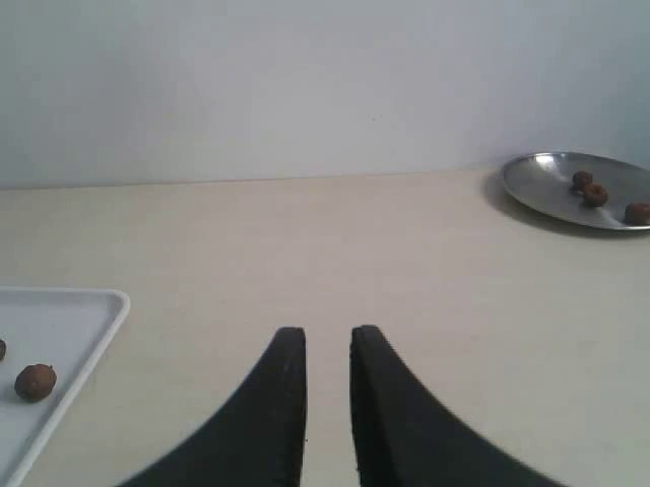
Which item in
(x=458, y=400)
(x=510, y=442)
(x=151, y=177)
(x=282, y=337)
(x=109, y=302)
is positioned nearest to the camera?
(x=282, y=337)

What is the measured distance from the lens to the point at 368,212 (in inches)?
23.53

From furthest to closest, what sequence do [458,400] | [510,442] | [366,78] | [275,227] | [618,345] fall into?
[366,78] > [275,227] > [618,345] > [458,400] > [510,442]

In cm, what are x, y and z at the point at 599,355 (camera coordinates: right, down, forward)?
(21.3, 10.2, 39.0)

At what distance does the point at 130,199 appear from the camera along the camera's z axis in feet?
2.104

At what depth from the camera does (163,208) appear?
618 mm

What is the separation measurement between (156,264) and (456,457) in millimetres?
480

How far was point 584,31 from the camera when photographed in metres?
0.600

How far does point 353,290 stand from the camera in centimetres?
46.5

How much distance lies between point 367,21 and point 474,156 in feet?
0.776

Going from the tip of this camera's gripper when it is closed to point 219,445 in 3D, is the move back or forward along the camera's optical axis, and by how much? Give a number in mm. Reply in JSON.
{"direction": "back", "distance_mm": 50}

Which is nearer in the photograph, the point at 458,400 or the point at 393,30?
the point at 458,400

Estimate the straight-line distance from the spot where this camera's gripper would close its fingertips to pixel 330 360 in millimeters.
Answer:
279

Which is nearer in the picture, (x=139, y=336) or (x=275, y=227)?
(x=139, y=336)

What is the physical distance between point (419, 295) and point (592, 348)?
0.141 m

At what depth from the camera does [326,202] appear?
0.624 metres

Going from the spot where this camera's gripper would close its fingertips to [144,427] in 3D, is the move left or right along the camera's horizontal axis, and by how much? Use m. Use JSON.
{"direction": "left", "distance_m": 0.122}

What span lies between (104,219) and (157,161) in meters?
0.118

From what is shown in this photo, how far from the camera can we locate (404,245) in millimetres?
533

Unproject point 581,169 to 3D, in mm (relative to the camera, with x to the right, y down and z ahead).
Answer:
(336, -70, 657)

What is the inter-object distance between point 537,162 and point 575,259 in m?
0.210

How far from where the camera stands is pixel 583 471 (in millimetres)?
307

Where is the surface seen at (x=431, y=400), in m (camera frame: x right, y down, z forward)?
(0.018, 0.030, 0.084)

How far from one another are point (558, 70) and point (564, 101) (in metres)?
0.045

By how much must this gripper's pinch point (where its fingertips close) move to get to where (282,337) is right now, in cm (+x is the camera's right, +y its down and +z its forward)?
(-1.0, -0.9, -1.0)

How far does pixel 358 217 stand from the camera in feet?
1.930

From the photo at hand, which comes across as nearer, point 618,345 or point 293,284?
point 618,345
